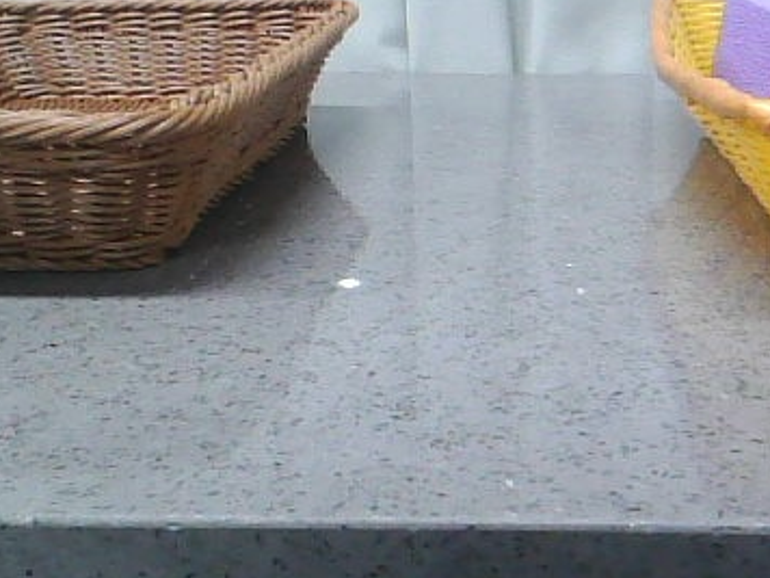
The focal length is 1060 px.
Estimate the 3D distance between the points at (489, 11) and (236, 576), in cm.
65.0
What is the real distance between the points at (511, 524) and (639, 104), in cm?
66.5
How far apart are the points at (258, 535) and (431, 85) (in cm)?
64.7
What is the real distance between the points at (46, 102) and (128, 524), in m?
0.49
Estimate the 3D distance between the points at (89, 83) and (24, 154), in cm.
34.1
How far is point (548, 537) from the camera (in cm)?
25.2
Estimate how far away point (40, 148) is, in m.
0.36
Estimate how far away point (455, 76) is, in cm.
83.9
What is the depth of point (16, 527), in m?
0.25
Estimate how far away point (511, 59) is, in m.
0.84
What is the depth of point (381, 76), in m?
0.84
